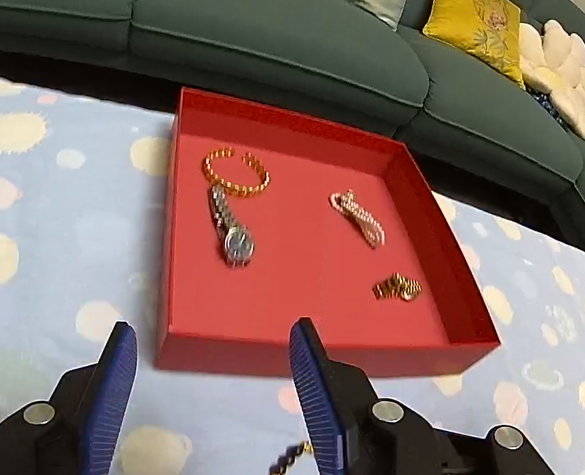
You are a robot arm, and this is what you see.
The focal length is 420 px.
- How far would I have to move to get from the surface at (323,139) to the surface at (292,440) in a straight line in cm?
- 28.2 centimetres
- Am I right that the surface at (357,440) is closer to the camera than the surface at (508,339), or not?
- Yep
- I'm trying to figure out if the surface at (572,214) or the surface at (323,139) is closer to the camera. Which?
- The surface at (323,139)
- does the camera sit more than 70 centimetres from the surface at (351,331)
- Nope
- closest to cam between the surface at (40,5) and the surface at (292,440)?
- The surface at (292,440)
